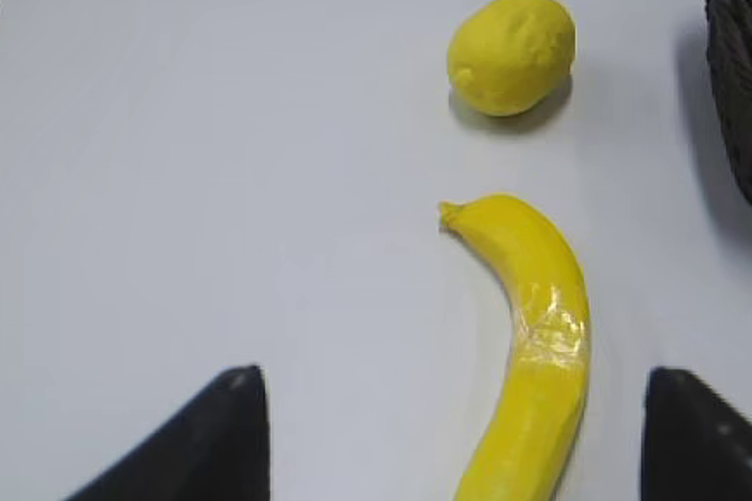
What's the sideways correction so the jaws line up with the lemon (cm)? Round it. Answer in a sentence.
Compared with the fingertips, the lemon sits off to the side by 3 centimetres to the right.
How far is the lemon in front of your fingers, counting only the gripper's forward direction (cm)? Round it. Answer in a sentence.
Only counting the approach direction, the lemon is forward of the fingertip plane by 34 centimetres.
